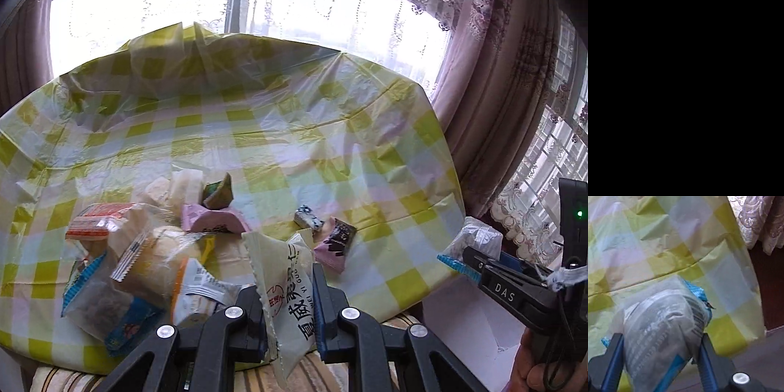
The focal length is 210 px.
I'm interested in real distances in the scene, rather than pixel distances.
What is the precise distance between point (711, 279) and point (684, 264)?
0.132 feet

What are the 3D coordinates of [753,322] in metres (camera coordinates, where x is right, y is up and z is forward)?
(0.076, -0.032, 0.228)

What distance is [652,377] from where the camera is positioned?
101 millimetres

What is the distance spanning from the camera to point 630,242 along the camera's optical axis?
0.279m

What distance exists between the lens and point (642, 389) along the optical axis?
0.100 m

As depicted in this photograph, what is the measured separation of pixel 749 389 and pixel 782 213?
3.498 feet

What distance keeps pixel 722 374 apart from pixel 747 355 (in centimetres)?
21.8

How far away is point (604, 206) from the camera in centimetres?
31.7

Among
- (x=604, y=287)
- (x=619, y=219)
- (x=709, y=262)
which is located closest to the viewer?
(x=604, y=287)

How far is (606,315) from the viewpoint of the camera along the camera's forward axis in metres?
0.213

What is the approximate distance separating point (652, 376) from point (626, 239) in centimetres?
22.7

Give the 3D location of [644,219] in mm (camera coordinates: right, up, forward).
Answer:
(-61, 113, 301)

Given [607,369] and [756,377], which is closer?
[607,369]

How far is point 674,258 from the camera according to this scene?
269 mm

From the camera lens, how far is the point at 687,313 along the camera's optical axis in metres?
0.104

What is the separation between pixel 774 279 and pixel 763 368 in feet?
3.160

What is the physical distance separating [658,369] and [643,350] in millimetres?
12

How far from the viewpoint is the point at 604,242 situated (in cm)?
27.3

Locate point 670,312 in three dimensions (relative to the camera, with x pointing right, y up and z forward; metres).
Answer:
(-0.007, -0.009, 0.102)

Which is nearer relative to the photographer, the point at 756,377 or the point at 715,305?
the point at 715,305

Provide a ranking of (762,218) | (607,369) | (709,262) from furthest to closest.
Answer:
(762,218)
(709,262)
(607,369)

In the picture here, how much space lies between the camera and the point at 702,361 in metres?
0.098

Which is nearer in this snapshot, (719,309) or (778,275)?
(719,309)
